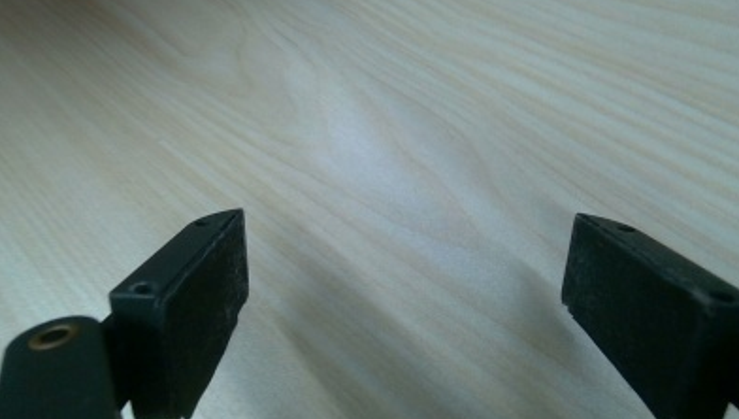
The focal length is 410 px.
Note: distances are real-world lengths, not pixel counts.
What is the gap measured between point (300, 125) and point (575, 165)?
9.0 cm

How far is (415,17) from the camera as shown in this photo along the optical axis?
154 mm

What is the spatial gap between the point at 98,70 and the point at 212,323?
0.437 ft

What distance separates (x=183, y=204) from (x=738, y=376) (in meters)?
0.137

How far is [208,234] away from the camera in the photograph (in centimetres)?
7.9

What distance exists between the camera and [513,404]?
0.341 ft

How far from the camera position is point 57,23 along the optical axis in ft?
0.552

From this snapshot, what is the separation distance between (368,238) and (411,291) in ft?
0.066

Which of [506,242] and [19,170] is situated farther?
[19,170]

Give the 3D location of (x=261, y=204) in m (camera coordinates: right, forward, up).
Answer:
(-0.034, 0.130, 0.002)

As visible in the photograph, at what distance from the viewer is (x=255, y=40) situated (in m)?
0.156

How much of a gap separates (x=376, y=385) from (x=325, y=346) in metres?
0.017

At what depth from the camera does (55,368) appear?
5.2cm

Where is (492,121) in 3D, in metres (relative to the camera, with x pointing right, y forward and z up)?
(0.040, 0.134, 0.029)

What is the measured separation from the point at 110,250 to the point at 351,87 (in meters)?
0.096

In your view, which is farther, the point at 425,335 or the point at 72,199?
the point at 72,199

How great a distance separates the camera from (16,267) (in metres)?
0.128

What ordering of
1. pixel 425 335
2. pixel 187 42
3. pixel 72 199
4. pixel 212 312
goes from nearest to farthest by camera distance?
1. pixel 212 312
2. pixel 425 335
3. pixel 72 199
4. pixel 187 42

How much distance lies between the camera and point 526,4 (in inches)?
5.98

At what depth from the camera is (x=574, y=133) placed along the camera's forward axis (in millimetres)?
131

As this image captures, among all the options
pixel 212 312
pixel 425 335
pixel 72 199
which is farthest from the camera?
pixel 72 199

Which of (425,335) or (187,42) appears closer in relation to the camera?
(425,335)

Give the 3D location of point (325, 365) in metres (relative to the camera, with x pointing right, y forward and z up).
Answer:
(-0.012, 0.111, -0.042)
